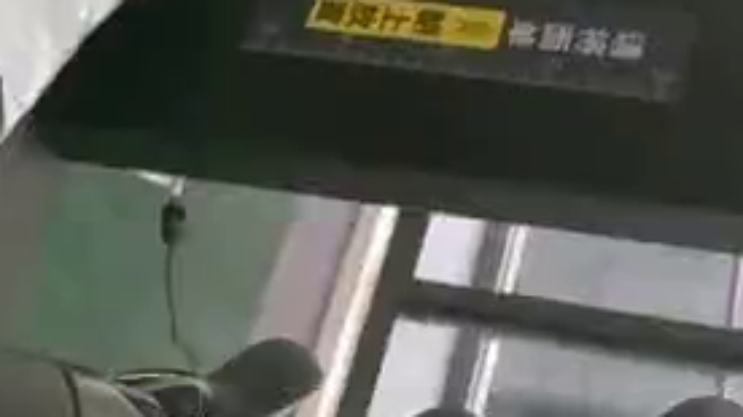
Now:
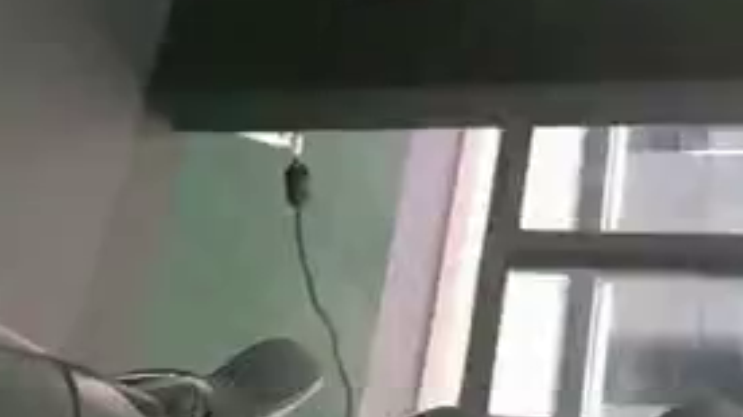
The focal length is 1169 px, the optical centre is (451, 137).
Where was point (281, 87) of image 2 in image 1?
[166, 132]
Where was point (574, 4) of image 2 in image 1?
[457, 96]
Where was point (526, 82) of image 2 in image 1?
[402, 165]
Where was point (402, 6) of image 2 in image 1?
[293, 72]
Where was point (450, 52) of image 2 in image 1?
[335, 127]
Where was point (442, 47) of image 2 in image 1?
[328, 120]
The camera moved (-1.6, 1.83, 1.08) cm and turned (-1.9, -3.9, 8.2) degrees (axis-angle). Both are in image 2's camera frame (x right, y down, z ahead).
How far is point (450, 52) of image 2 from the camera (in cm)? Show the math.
Same point in image 1: (335, 127)
Lens distortion: small
With the camera's turn undone = (335, 127) rotated by (1.9, 3.9, -8.2) degrees = (412, 99)
Disparity in y = 99 - 52 = 47 px
Pixels from centre = 99 - 137 = -38 px
Depth = (focal length * move down - pixels from centre * move ahead) / disparity = (1169 * 1.83 - (-38) * 1.08) / 47 = (2139.27 - (-41.04)) / 47 = 2180.31 / 47 = 46.4 cm
